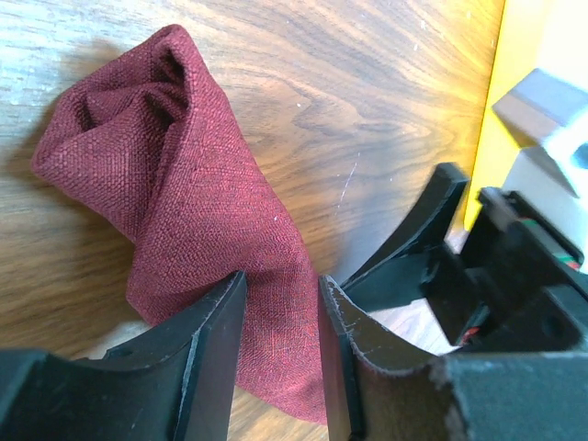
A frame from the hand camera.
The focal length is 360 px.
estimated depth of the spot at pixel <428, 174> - 32.9 centimetres
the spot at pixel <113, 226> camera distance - 12.7 centimetres
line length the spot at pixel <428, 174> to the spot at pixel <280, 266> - 22.6 centimetres
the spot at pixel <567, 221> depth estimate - 15.2 centimetres
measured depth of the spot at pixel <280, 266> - 15.3 centimetres
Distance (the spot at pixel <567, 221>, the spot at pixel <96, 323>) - 19.4 centimetres
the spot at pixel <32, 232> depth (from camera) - 10.9 centimetres
